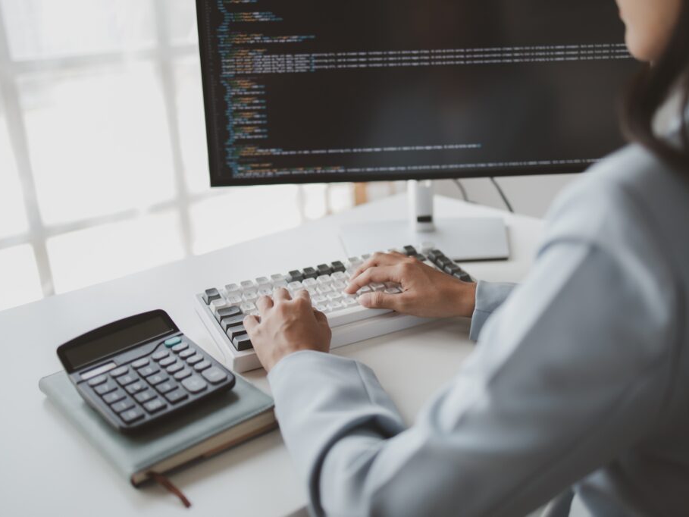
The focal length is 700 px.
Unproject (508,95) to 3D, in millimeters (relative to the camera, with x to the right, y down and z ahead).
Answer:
(250, -247, 1063)

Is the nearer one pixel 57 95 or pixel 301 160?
pixel 301 160

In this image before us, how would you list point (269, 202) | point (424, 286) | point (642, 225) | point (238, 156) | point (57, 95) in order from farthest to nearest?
point (269, 202)
point (57, 95)
point (238, 156)
point (424, 286)
point (642, 225)

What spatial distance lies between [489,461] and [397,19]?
0.73 meters

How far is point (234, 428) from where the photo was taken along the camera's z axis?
0.69 meters

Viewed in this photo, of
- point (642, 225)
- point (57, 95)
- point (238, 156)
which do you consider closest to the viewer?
point (642, 225)

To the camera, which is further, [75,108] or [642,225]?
[75,108]

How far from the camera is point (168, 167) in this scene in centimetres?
193

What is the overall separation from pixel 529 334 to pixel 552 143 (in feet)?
2.41

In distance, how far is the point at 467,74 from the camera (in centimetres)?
105

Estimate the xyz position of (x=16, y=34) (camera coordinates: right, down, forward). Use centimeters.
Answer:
(-72, -49, 157)

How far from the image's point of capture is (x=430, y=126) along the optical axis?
108cm

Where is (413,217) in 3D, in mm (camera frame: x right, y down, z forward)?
(120, -71, 1224)

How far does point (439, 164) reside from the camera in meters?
1.10

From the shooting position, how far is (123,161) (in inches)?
72.1

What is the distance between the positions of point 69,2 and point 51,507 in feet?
4.41

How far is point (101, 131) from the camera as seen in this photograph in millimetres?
1771

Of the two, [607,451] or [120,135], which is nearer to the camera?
[607,451]

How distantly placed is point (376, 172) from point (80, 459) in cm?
61

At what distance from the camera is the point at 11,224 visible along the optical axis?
1681 mm

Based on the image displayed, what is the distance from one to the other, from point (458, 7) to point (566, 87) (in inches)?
8.2

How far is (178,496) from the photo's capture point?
62 cm

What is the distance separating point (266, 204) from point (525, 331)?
5.96 ft
